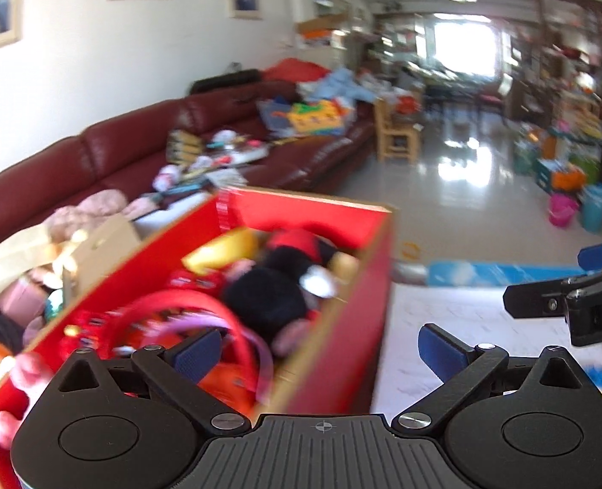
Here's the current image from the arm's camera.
depth at the cardboard lid seen at [99, 244] - 73.0cm
the red cardboard box seen at [351, 304] distance from viewpoint - 29.5cm
the yellow bowl seen at [222, 248] or the spot at [279, 225] farther away - The spot at [279, 225]
depth at the spot at [252, 107] - 214.7cm
